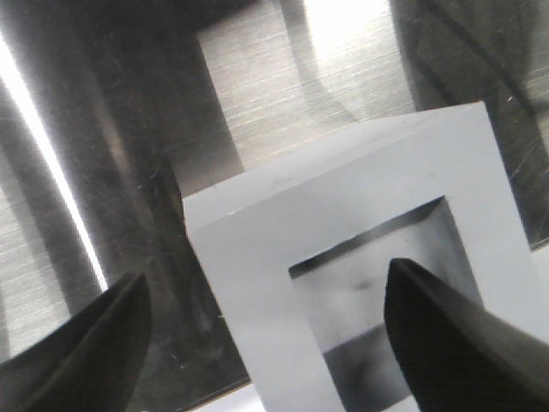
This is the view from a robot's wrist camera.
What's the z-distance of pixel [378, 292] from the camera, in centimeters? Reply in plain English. Looking through the camera, pixel [378, 292] is about 13.9 cm away.
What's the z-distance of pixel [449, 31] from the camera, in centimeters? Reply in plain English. Along the camera's viewing axis, pixel [449, 31] is 20.4 cm out.
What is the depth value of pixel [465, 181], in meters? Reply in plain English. From the viewpoint of this photo, pixel [465, 181] is 0.126 m away.
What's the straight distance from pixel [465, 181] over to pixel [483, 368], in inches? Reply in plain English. The Euclidean distance from pixel [465, 181] to pixel [483, 368] measures 2.6 in.
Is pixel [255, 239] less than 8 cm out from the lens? No
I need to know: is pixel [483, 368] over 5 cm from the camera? Yes
